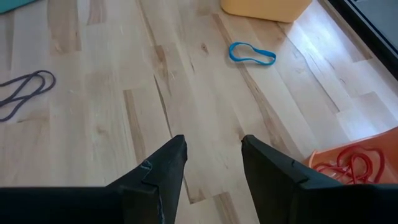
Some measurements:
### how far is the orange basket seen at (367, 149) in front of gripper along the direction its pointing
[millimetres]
103 millimetres.

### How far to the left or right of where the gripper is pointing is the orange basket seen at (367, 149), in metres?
Right 0.182 metres.

